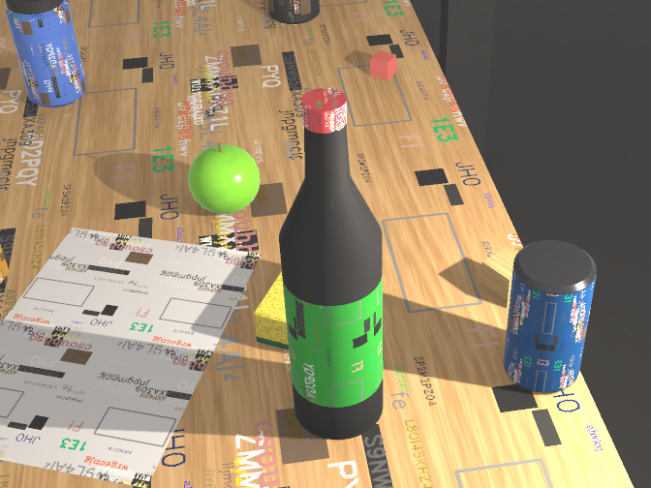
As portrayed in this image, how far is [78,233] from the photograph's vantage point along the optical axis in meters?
1.04

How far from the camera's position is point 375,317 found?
0.75 meters

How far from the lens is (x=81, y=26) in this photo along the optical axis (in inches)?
55.87

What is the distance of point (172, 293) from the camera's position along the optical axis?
0.96 meters

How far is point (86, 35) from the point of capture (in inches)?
55.02

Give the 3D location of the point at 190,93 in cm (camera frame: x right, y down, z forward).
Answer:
(-17.2, -19.2, 126.1)

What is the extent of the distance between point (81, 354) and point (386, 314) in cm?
28.2

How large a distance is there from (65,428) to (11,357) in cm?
10.9

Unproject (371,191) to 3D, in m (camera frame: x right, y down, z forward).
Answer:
(0.051, -0.058, 1.081)

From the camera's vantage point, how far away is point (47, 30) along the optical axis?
46.36 inches

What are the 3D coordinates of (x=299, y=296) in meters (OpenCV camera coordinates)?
(-0.019, 0.039, 0.724)

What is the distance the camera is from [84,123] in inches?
47.80

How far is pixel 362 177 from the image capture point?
1102 mm

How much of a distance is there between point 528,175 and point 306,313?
1767 mm

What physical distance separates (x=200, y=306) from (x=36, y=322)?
0.505ft

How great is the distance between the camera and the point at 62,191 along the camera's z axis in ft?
3.62

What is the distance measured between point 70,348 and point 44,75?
439mm

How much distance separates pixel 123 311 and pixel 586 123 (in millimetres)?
1895
